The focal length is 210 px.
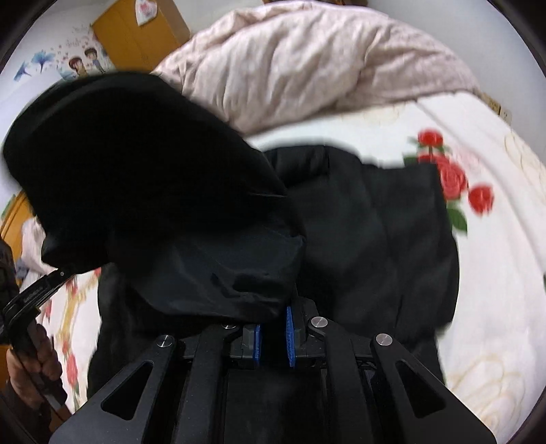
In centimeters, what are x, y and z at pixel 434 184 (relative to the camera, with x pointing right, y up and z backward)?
(16.0, 4.3, -15.8)

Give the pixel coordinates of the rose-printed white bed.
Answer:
(495,290)

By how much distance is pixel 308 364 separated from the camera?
0.064 metres

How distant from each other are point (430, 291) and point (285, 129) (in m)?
0.406

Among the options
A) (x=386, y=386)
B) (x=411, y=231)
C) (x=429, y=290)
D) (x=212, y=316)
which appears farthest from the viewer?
(x=411, y=231)

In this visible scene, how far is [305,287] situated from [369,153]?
25.3 centimetres

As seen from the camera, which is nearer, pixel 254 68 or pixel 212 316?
pixel 212 316

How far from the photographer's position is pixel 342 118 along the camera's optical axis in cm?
37.2

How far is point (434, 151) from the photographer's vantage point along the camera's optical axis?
237 mm

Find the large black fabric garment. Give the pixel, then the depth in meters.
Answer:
(369, 232), 0.150 meters

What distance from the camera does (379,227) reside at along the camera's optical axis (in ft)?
0.490

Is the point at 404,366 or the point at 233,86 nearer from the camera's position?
the point at 404,366

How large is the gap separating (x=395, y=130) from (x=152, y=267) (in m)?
0.393

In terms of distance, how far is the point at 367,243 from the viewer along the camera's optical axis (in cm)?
14.8

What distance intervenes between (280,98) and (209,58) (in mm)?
191

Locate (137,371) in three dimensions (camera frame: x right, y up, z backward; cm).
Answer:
(-4.3, -4.6, -4.5)

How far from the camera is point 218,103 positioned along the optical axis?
14.95 inches

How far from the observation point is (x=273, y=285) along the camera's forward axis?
88 mm

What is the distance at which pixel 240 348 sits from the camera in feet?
0.226
